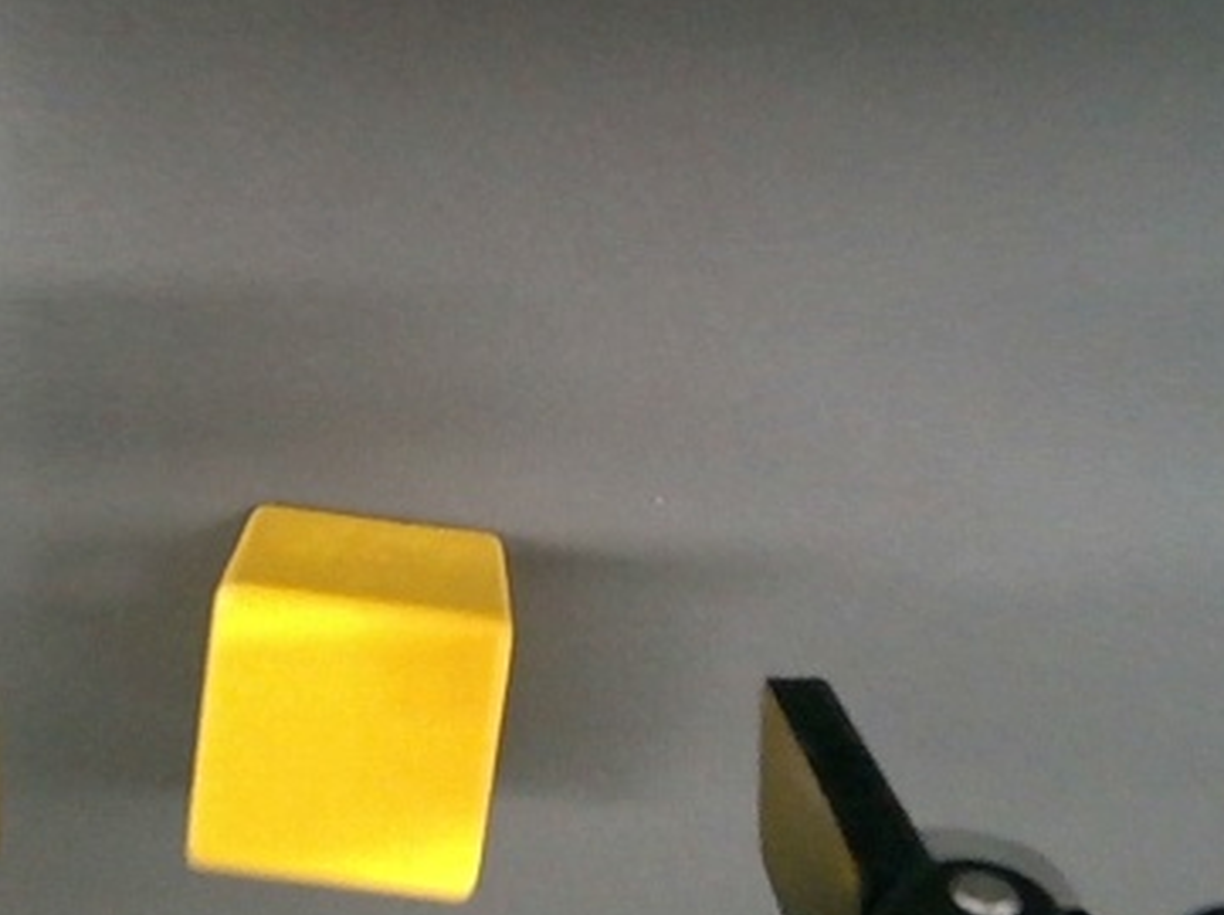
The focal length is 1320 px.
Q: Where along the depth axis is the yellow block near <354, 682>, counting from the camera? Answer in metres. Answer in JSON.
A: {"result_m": 0.213}
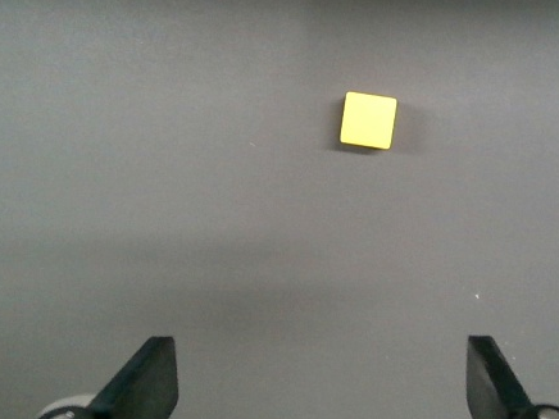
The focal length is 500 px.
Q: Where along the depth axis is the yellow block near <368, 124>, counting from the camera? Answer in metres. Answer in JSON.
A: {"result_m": 0.488}
